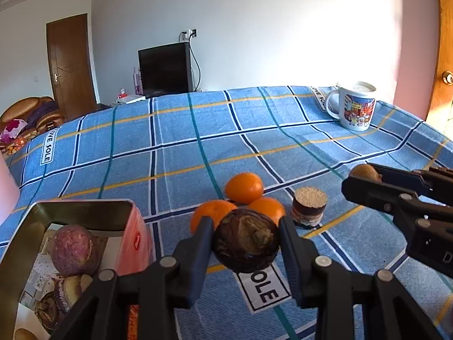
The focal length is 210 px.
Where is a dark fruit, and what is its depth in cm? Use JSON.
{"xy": [245, 241], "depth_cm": 10.4}
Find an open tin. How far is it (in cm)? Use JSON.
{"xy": [79, 208], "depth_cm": 16.0}
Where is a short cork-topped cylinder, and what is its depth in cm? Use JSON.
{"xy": [310, 210], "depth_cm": 18.5}
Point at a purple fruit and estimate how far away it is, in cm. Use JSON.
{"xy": [73, 249], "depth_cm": 11.5}
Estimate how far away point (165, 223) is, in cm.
20.0
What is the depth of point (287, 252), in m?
0.093
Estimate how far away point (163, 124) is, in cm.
35.2
